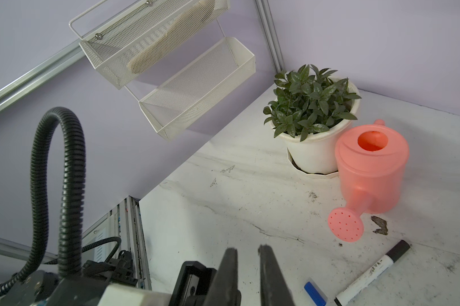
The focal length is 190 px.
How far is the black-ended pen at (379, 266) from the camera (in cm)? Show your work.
True size: about 13.7 cm
Opposite edges: (337, 304), (406, 242)
Size in the image = sqrt((406 - 337)^2 + (304 - 242)^2) = 93 px
Depth = focal length * true size / size in the image = 190 * 13.7 / 93 = 28.0 cm
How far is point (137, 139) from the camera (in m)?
0.609
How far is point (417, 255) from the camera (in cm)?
28.5
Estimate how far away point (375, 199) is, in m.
0.301
